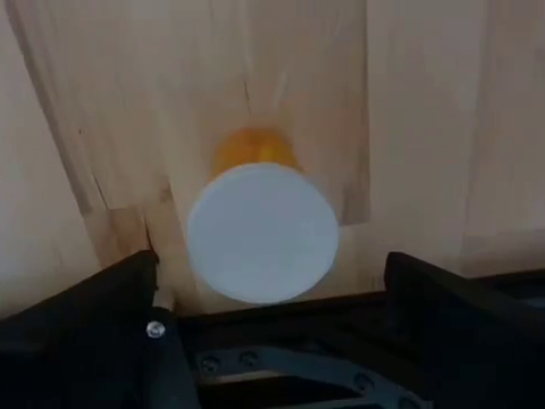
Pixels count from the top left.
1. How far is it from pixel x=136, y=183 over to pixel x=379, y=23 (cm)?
About 12.9 cm.
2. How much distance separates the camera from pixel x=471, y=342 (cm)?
About 7.7 cm.
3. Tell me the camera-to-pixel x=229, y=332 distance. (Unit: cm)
About 19.8 cm.
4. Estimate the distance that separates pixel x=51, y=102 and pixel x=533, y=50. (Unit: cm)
About 21.2 cm.
